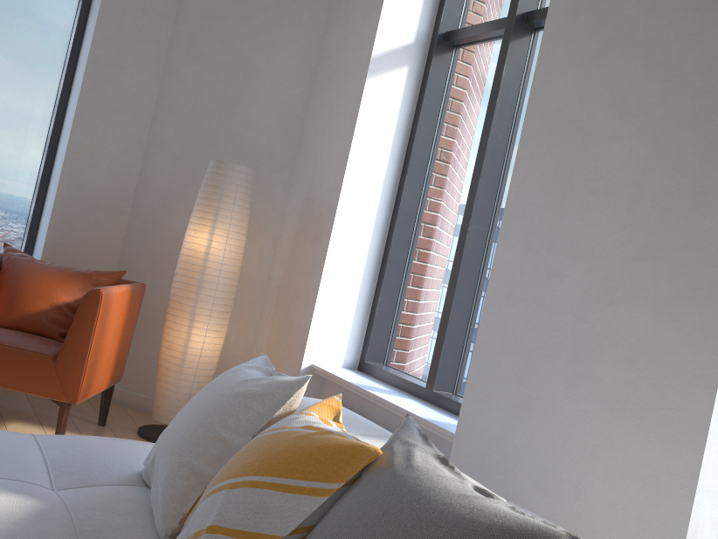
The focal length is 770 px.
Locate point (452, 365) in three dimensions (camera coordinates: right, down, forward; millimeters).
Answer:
(444, 454, 3678)

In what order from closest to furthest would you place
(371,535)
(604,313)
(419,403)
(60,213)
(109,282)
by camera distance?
(371,535) → (604,313) → (419,403) → (109,282) → (60,213)

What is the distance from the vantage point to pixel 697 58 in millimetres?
2309

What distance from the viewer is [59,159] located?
473 cm

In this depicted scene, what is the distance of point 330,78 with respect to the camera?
440 centimetres

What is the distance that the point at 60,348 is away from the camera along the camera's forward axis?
371 cm

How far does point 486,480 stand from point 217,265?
6.57ft

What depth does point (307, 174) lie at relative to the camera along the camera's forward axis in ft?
14.5

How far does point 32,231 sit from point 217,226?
1497mm

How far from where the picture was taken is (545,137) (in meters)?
2.81

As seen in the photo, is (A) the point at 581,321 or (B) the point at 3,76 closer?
(A) the point at 581,321

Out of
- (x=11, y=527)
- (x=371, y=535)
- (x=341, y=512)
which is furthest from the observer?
(x=11, y=527)

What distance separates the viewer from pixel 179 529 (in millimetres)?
1843

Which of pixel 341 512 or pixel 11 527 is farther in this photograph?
pixel 11 527

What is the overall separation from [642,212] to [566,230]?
307 millimetres

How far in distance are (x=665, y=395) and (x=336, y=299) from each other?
2.15 m

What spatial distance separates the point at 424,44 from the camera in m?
4.19

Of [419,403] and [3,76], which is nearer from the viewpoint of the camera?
[419,403]

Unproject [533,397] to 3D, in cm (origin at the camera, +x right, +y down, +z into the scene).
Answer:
(59, 43, 263)

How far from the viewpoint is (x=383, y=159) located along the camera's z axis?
13.6ft

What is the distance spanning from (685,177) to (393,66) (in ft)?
7.07

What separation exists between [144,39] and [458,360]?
2792mm

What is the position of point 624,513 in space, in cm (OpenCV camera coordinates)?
(76, 70, 224)
